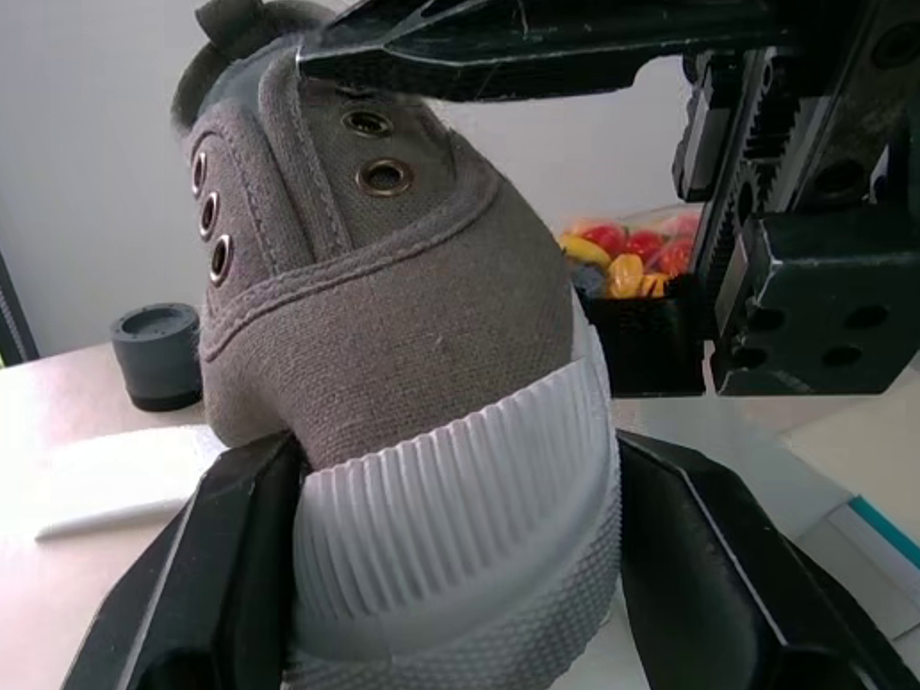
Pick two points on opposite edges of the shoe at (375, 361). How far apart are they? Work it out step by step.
Actual size: about 5.5 cm
Edges: (203, 385), (593, 333)
Size in the image = sqrt((593 - 203)^2 + (385 - 333)^2) = 393 px
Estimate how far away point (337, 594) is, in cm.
7.7
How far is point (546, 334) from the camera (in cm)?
8.7
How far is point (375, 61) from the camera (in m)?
0.095
